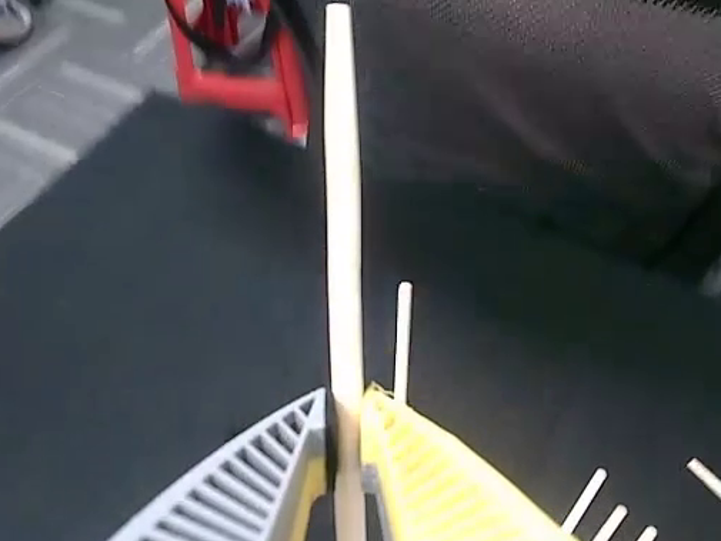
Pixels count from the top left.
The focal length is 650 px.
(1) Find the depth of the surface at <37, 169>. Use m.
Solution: Approximately 1.675 m.
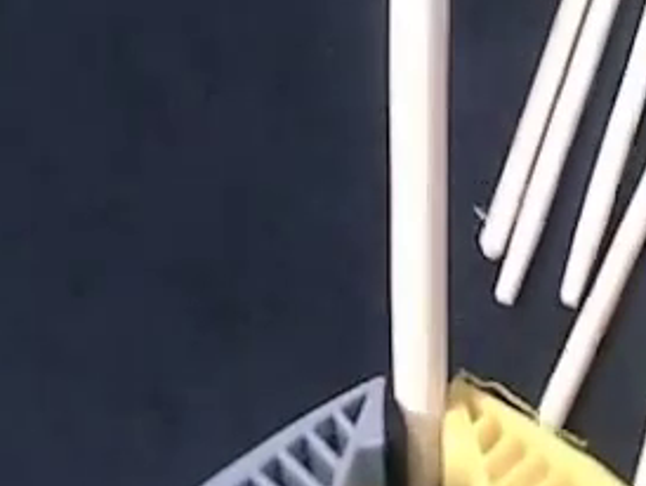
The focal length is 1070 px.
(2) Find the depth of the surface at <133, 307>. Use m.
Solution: Approximately 0.276 m.
